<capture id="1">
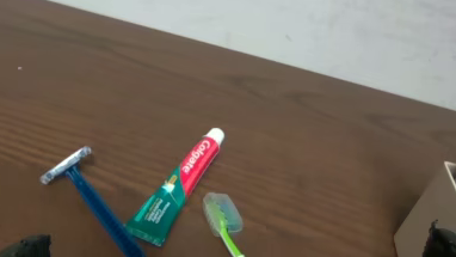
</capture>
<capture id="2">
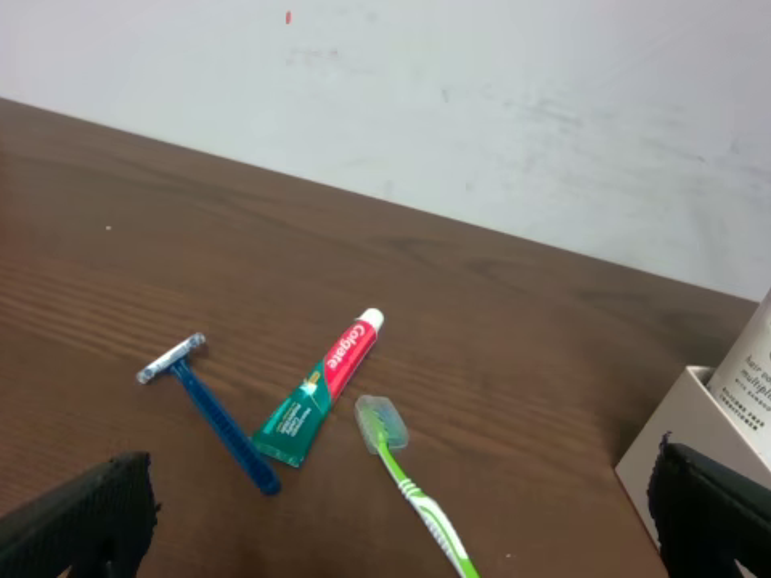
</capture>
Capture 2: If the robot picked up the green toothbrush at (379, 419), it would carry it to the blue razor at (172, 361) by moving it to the left in the frame.
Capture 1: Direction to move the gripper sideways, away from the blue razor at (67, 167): right.
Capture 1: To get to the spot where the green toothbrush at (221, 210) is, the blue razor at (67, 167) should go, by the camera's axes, 130 millimeters to the right, 34 millimeters down and 6 millimeters back.
